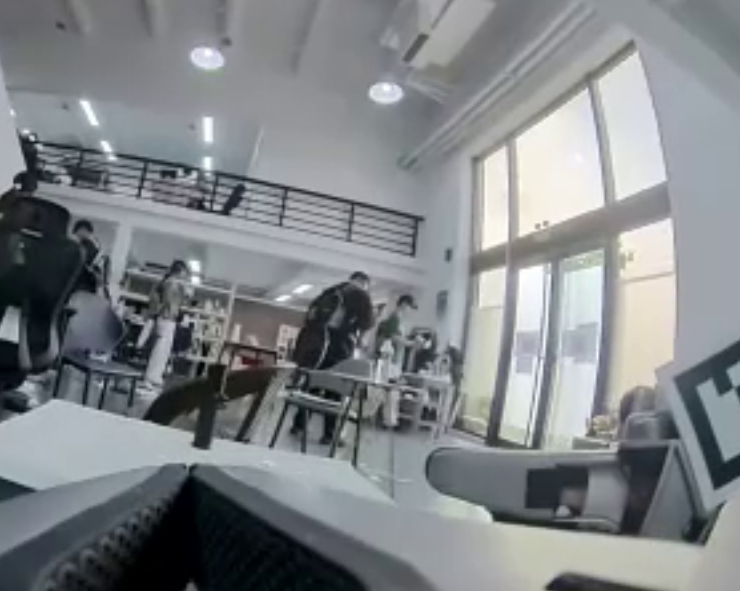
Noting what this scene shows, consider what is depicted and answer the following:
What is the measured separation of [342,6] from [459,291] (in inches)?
183.13

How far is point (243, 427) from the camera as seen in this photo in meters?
1.107

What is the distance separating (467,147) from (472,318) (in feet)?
8.968

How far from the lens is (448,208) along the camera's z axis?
23.554 feet

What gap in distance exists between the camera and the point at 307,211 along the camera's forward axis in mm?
7111

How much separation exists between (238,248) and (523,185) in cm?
443.8

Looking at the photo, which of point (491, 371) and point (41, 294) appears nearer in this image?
point (41, 294)

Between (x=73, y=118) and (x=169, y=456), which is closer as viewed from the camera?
(x=169, y=456)

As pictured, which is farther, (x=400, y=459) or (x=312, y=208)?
(x=312, y=208)

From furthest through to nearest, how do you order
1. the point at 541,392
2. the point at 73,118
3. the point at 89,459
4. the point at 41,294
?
the point at 73,118, the point at 541,392, the point at 41,294, the point at 89,459

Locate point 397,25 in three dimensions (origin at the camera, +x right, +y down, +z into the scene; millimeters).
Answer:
(629, -3532, 5083)

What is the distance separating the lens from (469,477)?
21.9 cm

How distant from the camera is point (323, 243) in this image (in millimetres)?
6869

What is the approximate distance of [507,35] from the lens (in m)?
5.377

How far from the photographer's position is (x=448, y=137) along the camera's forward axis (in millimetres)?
6881

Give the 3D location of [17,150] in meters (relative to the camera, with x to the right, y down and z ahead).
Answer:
(-3.670, -1.652, 3.063)

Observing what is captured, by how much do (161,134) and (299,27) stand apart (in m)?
3.248

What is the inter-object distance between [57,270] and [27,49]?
24.208 ft

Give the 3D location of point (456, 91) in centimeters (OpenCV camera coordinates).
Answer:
(155.5, -316.6, 649.6)

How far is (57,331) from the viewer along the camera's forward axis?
1.406m

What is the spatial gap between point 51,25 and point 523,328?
9126 millimetres

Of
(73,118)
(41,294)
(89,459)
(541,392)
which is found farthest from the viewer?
(73,118)

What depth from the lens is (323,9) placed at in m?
5.529
